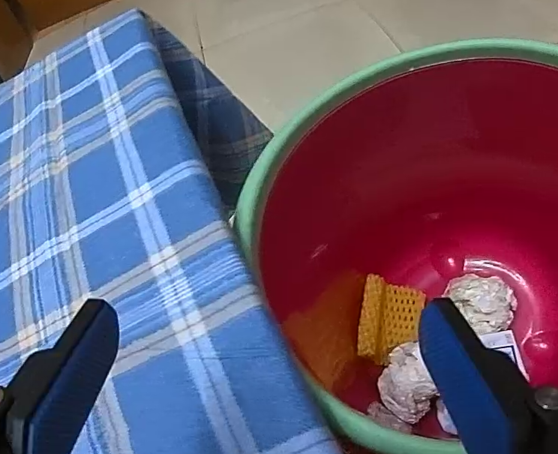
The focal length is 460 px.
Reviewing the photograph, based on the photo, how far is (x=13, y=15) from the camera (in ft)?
5.44

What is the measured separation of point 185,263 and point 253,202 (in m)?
0.06

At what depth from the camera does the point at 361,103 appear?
0.930 feet

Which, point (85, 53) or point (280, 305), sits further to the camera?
point (85, 53)

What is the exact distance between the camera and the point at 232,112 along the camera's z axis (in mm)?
511

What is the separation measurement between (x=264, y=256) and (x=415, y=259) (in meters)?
0.23

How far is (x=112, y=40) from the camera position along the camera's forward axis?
1.156 ft

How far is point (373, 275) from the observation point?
0.41m

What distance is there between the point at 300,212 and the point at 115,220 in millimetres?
117

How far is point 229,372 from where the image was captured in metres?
0.17

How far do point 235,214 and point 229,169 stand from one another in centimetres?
28.8

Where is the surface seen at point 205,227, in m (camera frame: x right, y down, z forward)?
(-0.034, 0.001, 0.209)

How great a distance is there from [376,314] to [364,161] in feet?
0.48

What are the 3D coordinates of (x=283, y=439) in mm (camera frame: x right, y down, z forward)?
(2, 74, 148)

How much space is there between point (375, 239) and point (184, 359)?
0.25 metres

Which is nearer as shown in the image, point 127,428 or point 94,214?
point 127,428

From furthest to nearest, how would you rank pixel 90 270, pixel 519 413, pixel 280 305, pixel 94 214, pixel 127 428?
pixel 280 305 > pixel 94 214 > pixel 90 270 > pixel 127 428 > pixel 519 413

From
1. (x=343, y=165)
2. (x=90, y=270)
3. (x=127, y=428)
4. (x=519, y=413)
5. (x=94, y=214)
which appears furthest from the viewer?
(x=343, y=165)

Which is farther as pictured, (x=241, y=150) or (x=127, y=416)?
(x=241, y=150)

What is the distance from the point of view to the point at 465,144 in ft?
1.05

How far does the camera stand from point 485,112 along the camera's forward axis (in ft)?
0.94

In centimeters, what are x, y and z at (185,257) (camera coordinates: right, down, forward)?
(-4.1, 1.4, 20.3)

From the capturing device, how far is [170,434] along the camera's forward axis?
159 millimetres
